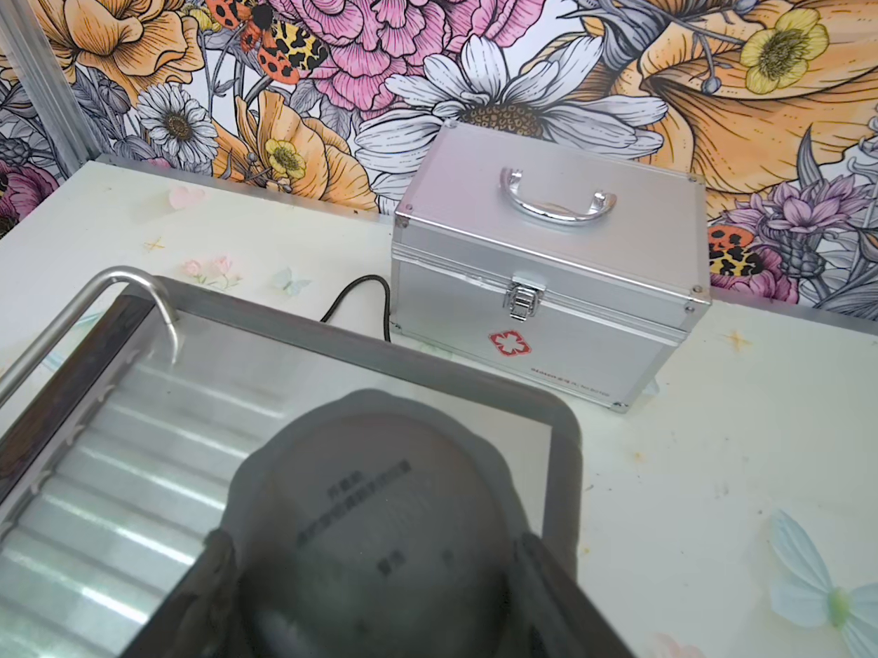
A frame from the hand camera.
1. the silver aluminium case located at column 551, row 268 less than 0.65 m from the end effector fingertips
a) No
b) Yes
b
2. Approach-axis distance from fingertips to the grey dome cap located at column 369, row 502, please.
6 mm
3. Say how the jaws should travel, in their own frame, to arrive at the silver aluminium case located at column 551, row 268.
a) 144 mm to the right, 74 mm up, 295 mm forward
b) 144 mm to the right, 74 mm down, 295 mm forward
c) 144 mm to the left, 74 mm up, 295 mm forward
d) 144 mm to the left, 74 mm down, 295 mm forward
b
